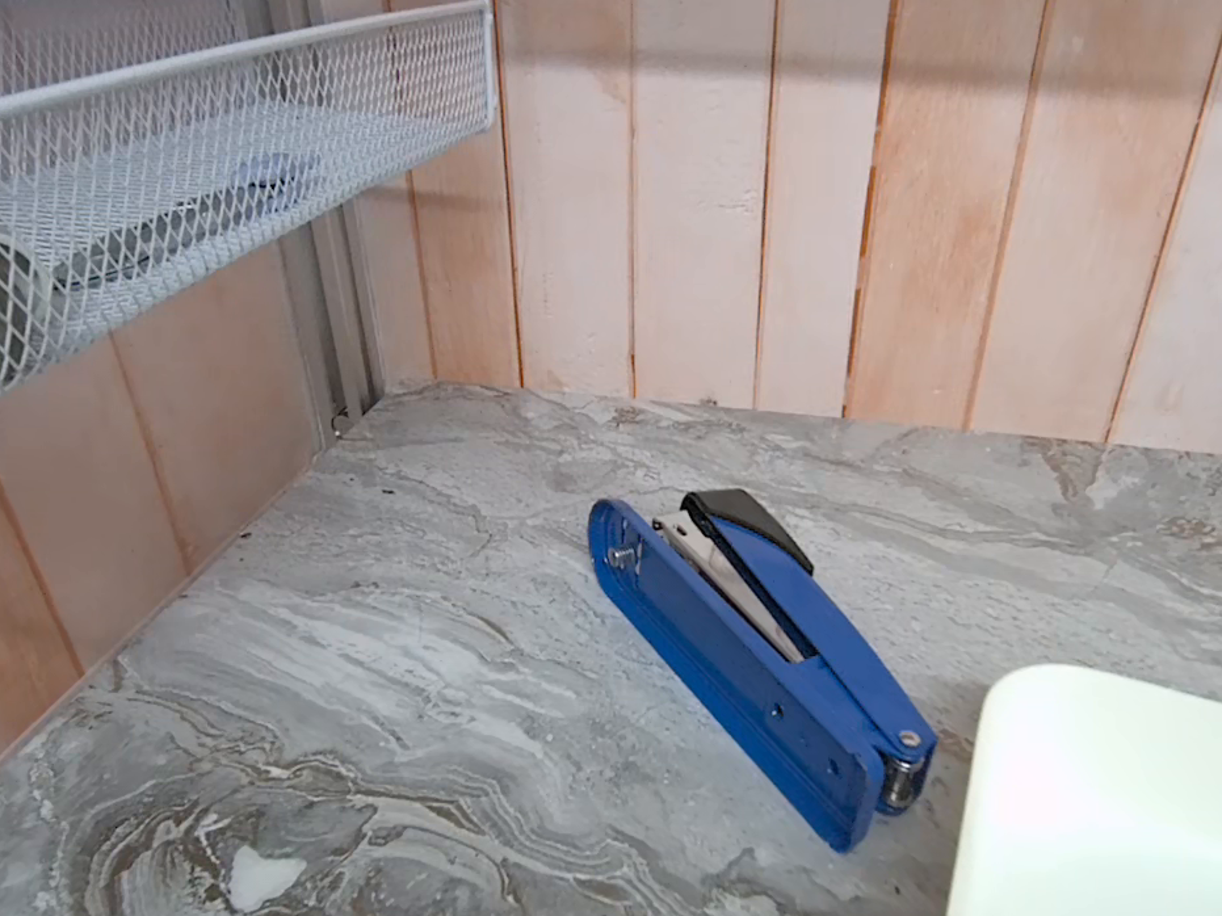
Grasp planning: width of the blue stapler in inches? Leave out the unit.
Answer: 2.1
